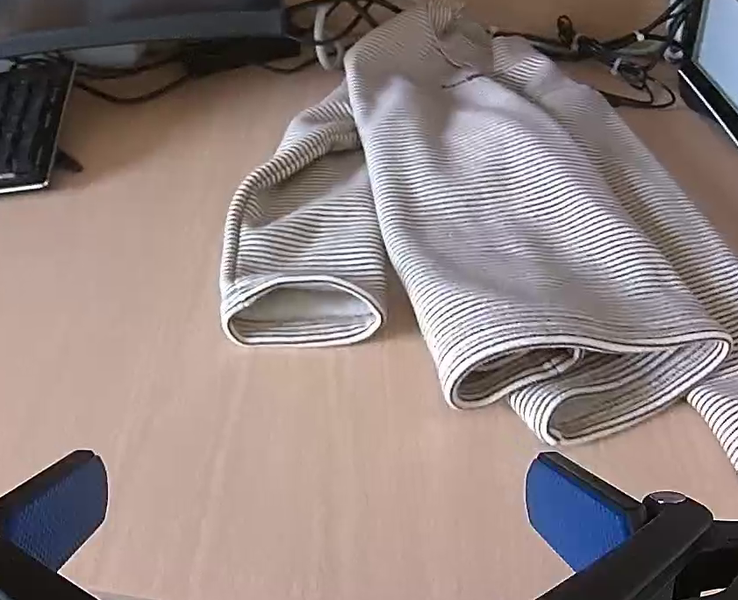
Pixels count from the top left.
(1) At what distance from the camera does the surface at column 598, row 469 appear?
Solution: 0.271 m
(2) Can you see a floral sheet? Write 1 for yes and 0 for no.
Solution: 0
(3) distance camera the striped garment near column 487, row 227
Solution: 0.349 m
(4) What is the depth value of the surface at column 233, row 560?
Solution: 0.241 m
